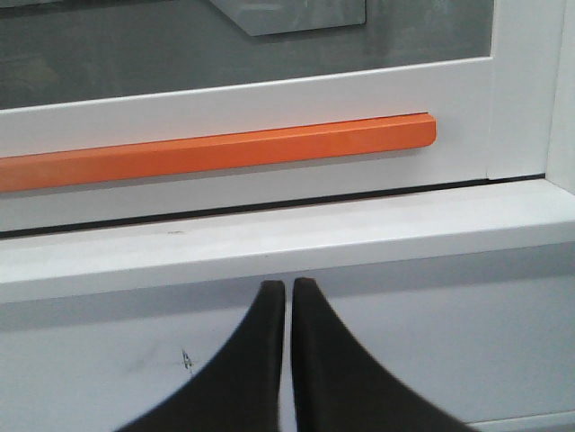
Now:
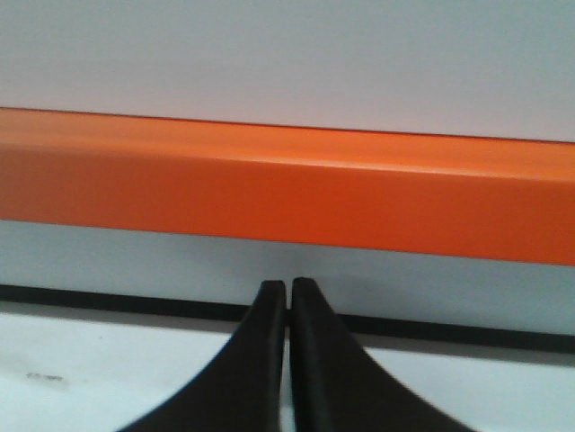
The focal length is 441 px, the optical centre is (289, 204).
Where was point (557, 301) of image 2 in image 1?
[331, 180]
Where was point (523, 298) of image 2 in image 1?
[319, 181]
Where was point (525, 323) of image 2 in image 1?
[323, 191]
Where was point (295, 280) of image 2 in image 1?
on the gripper
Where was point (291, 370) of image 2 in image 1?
on the gripper
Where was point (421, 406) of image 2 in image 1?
on the gripper
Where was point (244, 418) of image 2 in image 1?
on the gripper
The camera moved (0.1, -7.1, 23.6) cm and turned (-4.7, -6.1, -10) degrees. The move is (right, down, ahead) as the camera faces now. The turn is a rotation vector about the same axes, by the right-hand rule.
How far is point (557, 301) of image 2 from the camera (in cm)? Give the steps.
Match in image 1: (331, 180)
Lens distortion: small
Corrected for the turn = (331, 180) rotated by (4.7, 6.1, 10) degrees = (386, 155)
Shift in x = 386 - 557 = -171 px
Pixels from centre = 386 - 289 = 97 px
Depth = (focal length × move right - pixels from centre × move ahead) / shift = (441 × 0.1 - 97 × 23.6) / (-171) = (44.1 - 2289.2) / (-171) = -2245.1 / (-171) = 13.1 cm
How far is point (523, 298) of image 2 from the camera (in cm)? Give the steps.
Match in image 1: (319, 181)
Lens distortion: small
Corrected for the turn = (319, 181) rotated by (4.7, 6.1, 10) degrees = (374, 154)
Shift in x = 374 - 523 = -149 px
Pixels from centre = 374 - 289 = 85 px
Depth = (focal length × move right - pixels from centre × move ahead) / shift = (441 × 0.1 - 85 × 23.6) / (-149) = (44.1 - 2006) / (-149) = -1961.9 / (-149) = 13.2 cm
